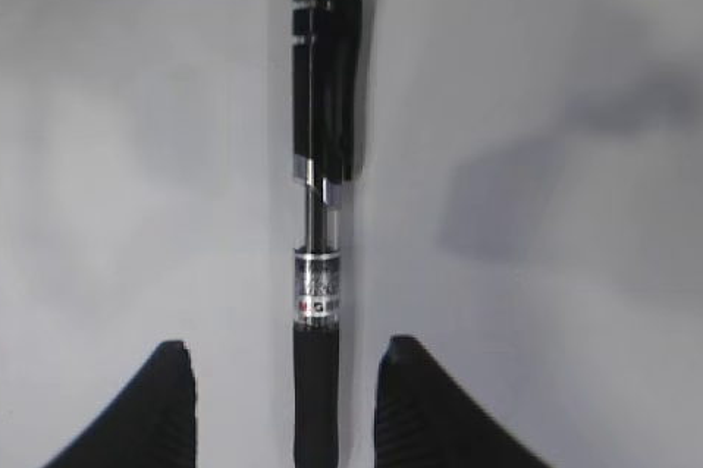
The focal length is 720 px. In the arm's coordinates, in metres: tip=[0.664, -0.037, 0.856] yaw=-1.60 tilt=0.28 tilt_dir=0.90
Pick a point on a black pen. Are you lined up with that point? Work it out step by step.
Black pen: pixel (317, 253)
Going straight down, the gripper lands at: (326, 256)
Error right in the picture ≈ -0.002 m
Error up in the picture ≈ 0.000 m
Picture right, in the arm's axes = (cos(yaw), sin(yaw)) = (cos(-1.60), sin(-1.60)) = (-0.029, -1.000)
Picture up, in the arm's axes = (-sin(yaw), cos(yaw)) = (1.000, -0.029)
Move = error right × picture right + error up × picture up = -0.002 × (-0.029, -1.000) + 0.000 × (1.000, -0.029) = (0.000, 0.002) m
New position = tip + move = (0.664, -0.037) + (0.000, 0.002) = (0.664, -0.035) m
Distance to move = √(0.000² + 0.002²) = 0.002 m
Lined up (within 0.02 m)? 0.002 < 0.02, so yes
